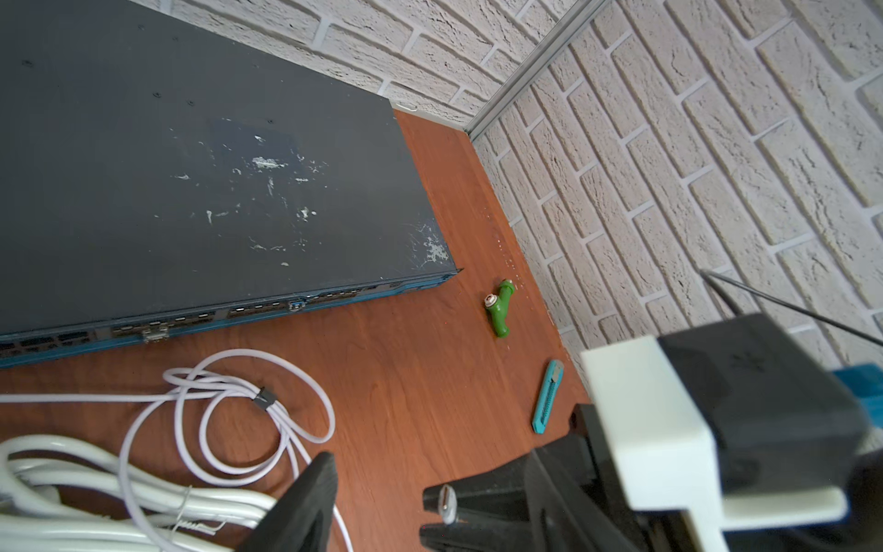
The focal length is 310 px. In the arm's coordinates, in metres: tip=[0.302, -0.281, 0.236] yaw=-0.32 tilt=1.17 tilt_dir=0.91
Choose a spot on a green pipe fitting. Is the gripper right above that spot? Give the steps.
Green pipe fitting: at (495, 301)
Going straight down, the gripper lands at: (259, 484)
Gap right in the picture: about 0.276 m
Gap up in the picture: about 0.240 m
Picture right, in the arm's axes = (cos(yaw), sin(yaw)) = (cos(-0.32), sin(-0.32)) = (0.949, -0.315)
Picture up, in the arm's axes = (-sin(yaw), cos(yaw)) = (0.315, 0.949)
Move = gap right * picture right + gap up * picture up = 0.276 * (0.949, -0.315) + 0.240 * (0.315, 0.949) = (0.338, 0.141) m
Target = tip + move = (0.302, -0.281) + (0.338, 0.141) = (0.640, -0.140) m
Distance to move = sqrt(0.338^2 + 0.141^2) = 0.366 m
Lined up (within 0.02 m)? 0.366 >= 0.02, so no
